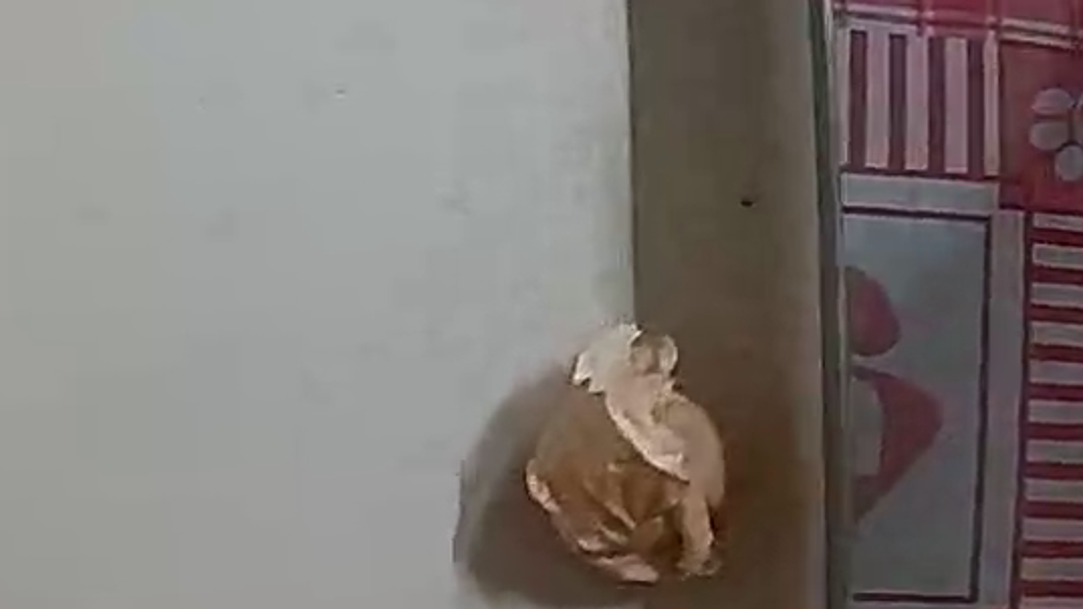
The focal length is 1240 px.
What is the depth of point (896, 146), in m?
0.20
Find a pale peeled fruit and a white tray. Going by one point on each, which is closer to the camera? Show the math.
Pale peeled fruit: pixel (624, 468), depth ≈ 15.9 cm
White tray: pixel (132, 95), depth ≈ 18.1 cm
Depths: 15.9 < 18.1
Answer: pale peeled fruit
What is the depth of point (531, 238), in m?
0.19
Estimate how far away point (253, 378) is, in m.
0.18
